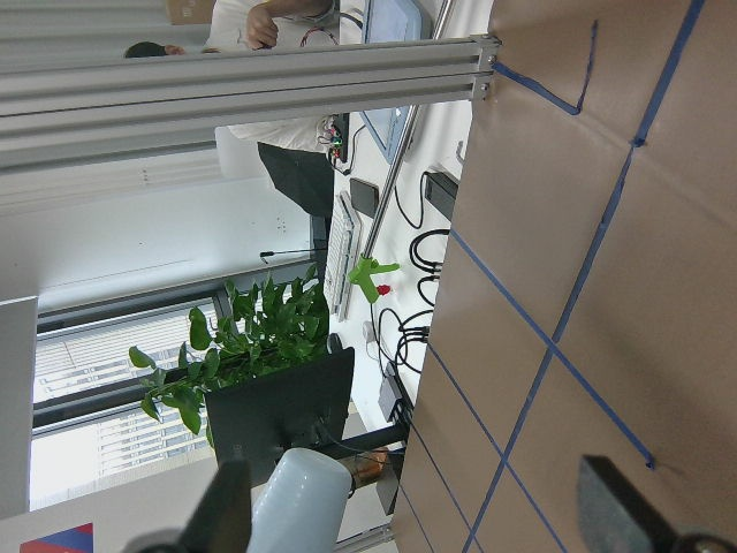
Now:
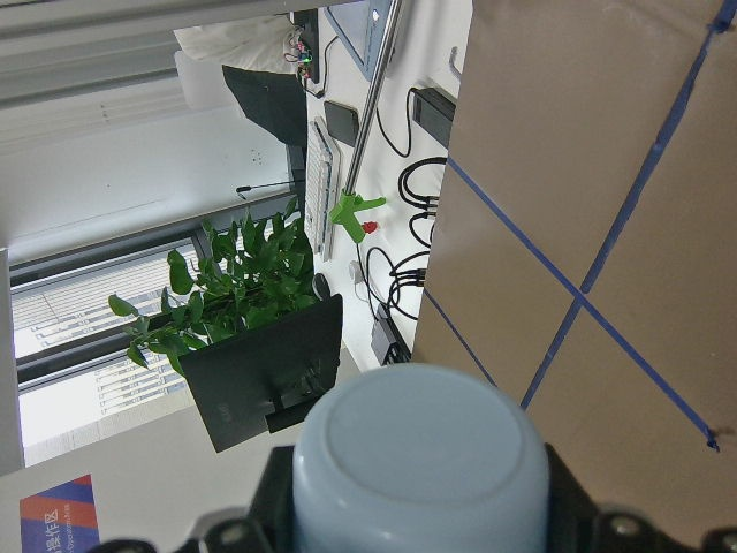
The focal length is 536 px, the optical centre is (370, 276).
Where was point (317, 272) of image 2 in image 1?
[331, 332]
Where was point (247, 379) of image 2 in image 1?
[262, 421]
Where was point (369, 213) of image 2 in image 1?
[383, 277]
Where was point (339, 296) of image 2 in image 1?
[351, 349]
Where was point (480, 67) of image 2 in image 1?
[477, 159]
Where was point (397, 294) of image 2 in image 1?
[405, 349]
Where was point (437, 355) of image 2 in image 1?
[436, 404]
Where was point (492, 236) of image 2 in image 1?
[484, 295]
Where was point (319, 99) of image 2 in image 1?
[346, 176]
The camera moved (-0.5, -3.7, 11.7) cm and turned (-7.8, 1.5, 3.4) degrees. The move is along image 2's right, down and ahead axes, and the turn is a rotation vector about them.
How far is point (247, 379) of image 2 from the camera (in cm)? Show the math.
In image 1: (262, 421)
Lens distortion: small
With the camera's turn undone = (262, 421) rotated by (7.8, -1.5, -3.4) degrees = (257, 352)
Shift in y = 352 − 379 = -27 px
Pixels from centre = 352 − 276 = 76 px
Depth = (focal length × move down − pixels from centre × move ahead) ÷ shift = (536 × (-3.7) − 76 × 11.7) ÷ (-27) = (-1983.2 − 889.2) ÷ (-27) = -2872.4 ÷ (-27) = 106.4 cm
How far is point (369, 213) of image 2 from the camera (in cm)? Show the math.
In image 1: (383, 277)
Lens distortion: small
With the camera's turn undone = (383, 277) rotated by (7.8, -1.5, -3.4) degrees = (367, 203)
Shift in y = 203 − 213 = -10 px
Pixels from centre = 203 − 276 = -73 px
Depth = (focal length × move down − pixels from centre × move ahead) ÷ shift = (536 × (-3.7) − (-73) × 11.7) ÷ (-10) = (-1983.2 − (-854.1)) ÷ (-10) = -1129.1 ÷ (-10) = 112.9 cm
